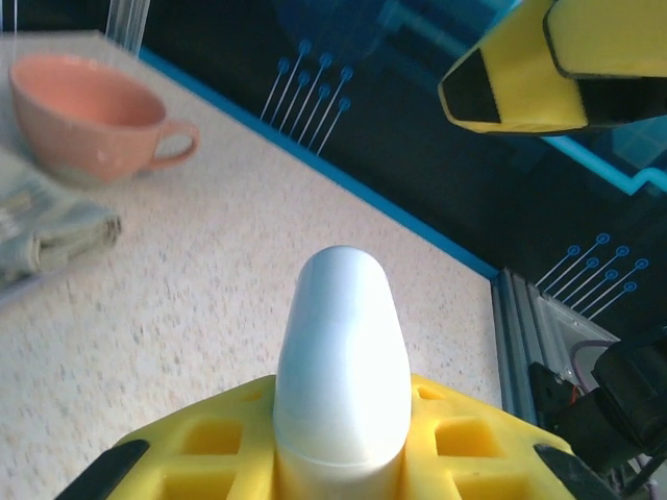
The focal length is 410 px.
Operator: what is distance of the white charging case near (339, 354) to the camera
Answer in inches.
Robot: Maybe 2.4 in.
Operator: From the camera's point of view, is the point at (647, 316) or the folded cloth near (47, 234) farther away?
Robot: The point at (647, 316) is the farther one.
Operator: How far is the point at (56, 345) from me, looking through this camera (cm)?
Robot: Roughly 25.4 cm.
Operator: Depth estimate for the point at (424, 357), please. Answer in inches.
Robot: The depth is 16.2 in.
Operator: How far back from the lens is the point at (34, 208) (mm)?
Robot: That's 291 mm.
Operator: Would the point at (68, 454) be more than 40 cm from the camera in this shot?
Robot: No.
